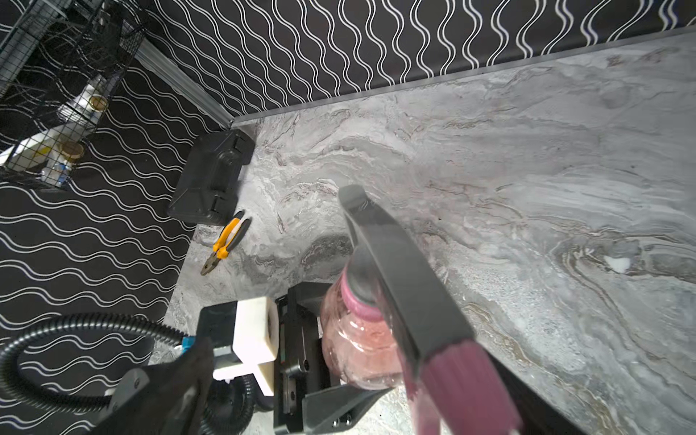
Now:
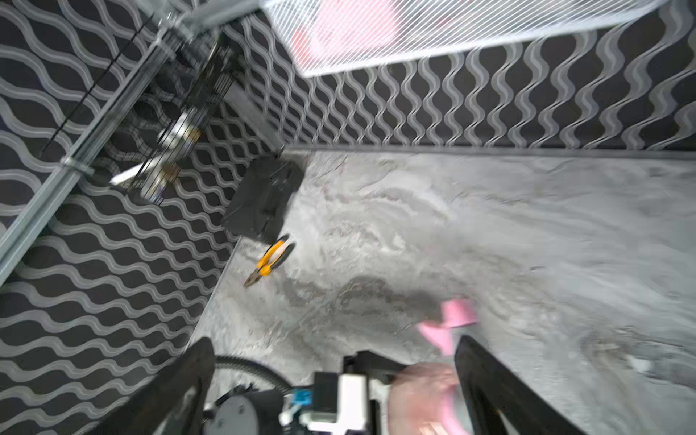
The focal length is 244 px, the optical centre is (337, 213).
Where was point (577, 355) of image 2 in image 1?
[553, 269]
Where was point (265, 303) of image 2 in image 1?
[225, 287]
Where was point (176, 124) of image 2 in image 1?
[78, 95]
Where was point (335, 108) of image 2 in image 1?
[274, 59]
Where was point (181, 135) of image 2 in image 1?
[83, 106]
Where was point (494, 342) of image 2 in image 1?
[466, 275]
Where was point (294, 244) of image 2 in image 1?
[250, 219]
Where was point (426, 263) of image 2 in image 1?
[388, 208]
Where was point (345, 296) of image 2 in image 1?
[308, 261]
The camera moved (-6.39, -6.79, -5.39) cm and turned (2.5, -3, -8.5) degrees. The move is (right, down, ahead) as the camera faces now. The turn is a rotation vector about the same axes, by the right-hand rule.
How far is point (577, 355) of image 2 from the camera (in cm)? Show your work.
Match in image 1: (553, 269)
Lens distortion: small, but non-square pixels can throw off triangulation
Depth ≈ 34.8 cm
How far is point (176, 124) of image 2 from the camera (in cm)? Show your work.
Match in image 1: (78, 95)
Lens distortion: small, but non-square pixels can throw off triangulation
Depth ≈ 54.3 cm
